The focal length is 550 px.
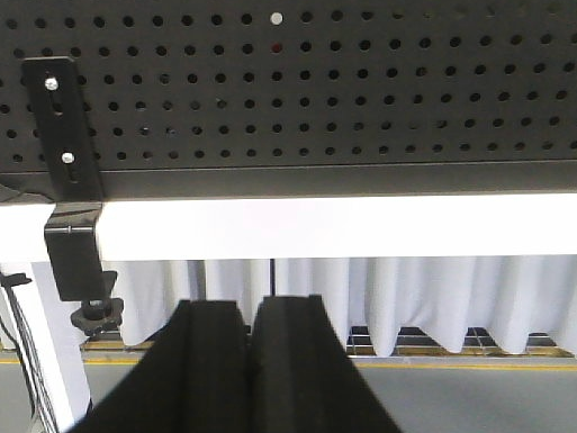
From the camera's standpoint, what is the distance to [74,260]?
0.338 meters

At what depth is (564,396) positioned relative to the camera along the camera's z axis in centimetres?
131.7

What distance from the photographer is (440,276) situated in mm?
1307

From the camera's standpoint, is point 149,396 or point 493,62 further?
point 493,62

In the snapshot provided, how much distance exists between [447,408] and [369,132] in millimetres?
1093

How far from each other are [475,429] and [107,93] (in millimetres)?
1168

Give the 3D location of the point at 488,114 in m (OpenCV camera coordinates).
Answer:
(0.117, -0.060, 0.335)

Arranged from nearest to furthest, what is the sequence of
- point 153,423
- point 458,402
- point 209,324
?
1. point 153,423
2. point 209,324
3. point 458,402

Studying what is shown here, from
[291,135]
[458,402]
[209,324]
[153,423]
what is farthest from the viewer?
[458,402]

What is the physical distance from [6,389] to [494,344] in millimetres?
1174

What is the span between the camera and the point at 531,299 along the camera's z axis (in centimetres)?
132.9

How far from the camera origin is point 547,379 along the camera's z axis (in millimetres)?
1358

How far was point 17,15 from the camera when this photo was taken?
290 mm

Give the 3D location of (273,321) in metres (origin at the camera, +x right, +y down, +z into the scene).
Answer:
(-0.003, 0.019, 0.103)

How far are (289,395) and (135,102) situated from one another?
27.0 centimetres

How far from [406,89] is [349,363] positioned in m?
0.258

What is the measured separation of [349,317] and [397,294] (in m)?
0.133

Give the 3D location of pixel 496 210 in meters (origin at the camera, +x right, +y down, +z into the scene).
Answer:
(0.129, -0.004, 0.360)

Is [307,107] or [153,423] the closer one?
[153,423]

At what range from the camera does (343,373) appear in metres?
0.089

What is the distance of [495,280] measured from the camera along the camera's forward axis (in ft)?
4.395

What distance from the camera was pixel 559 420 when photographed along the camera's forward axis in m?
1.262

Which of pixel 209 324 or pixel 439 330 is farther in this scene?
pixel 439 330
